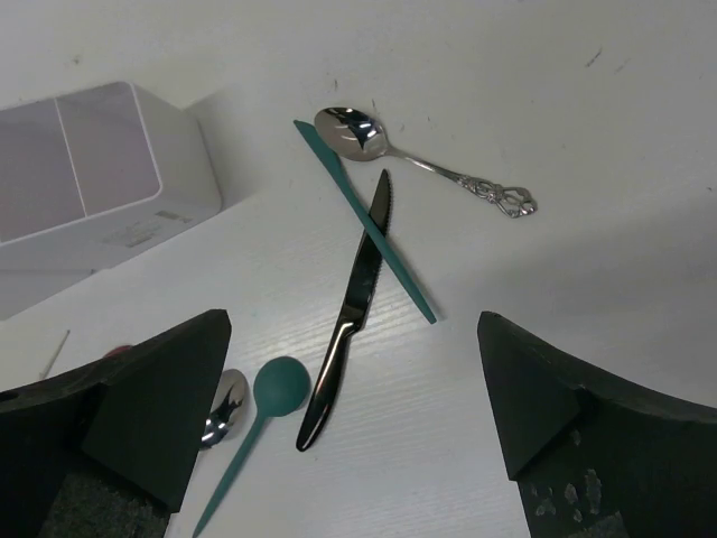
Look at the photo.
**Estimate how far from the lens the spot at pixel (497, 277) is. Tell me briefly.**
29.4 centimeters or so.

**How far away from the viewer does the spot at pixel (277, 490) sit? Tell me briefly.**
Approximately 33.9 centimeters.

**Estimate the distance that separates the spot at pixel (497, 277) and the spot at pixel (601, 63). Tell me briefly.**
That's roughly 15.2 centimeters.

